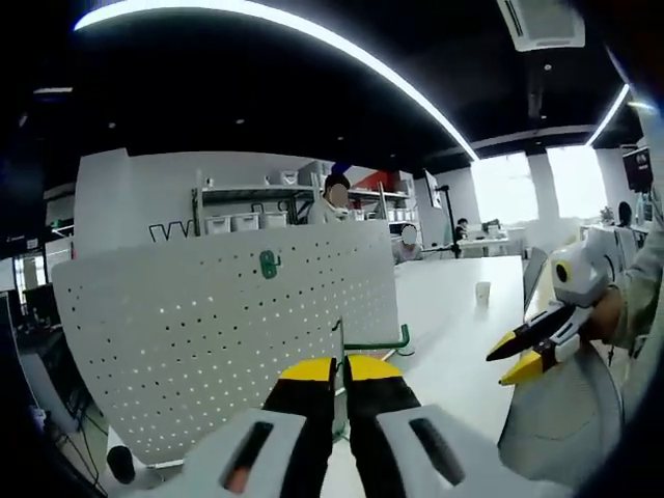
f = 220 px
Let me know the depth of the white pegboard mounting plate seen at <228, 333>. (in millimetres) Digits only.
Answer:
282
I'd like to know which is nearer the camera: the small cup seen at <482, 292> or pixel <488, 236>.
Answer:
small cup seen at <482, 292>
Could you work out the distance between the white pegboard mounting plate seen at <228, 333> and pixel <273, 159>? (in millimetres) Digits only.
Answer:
3336
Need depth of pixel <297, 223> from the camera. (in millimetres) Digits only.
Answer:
3240
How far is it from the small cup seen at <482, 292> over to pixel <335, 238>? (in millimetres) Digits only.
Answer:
677
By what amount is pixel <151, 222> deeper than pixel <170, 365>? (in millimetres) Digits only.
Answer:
1671
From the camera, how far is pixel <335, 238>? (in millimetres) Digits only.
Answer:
434
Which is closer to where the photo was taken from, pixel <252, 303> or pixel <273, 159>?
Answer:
pixel <252, 303>
